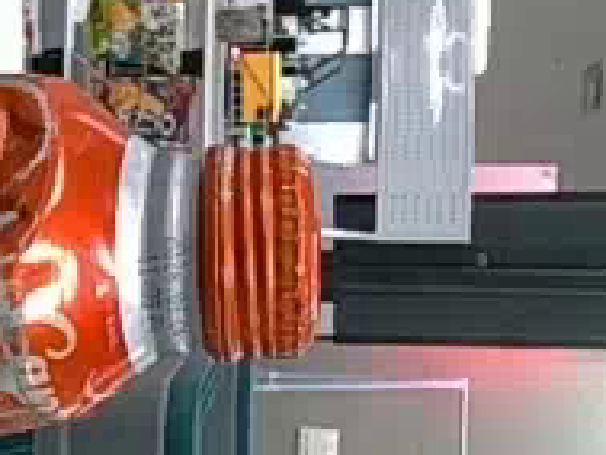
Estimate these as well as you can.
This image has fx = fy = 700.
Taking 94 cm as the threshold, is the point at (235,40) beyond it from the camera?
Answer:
Yes
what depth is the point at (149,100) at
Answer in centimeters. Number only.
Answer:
147.5
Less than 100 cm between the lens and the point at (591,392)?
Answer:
No
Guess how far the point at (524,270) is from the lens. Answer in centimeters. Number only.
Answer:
149.9
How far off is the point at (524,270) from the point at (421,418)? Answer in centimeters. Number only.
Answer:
92.2
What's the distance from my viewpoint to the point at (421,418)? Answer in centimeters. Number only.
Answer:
226.1
